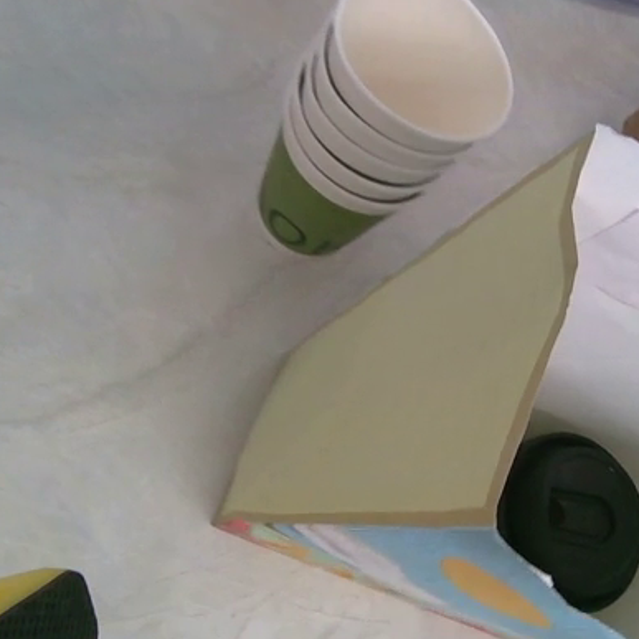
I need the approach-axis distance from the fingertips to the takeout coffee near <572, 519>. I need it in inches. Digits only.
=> 7.0
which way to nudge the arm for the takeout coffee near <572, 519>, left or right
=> right
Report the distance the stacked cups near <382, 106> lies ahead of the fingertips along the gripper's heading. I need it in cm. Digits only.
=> 21.2
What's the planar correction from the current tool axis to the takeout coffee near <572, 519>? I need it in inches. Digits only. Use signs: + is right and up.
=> 3.2, -5.3
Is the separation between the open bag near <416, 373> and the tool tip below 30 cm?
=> Yes
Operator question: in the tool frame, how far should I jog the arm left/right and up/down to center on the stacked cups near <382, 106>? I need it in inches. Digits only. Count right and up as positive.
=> -0.4, 1.9
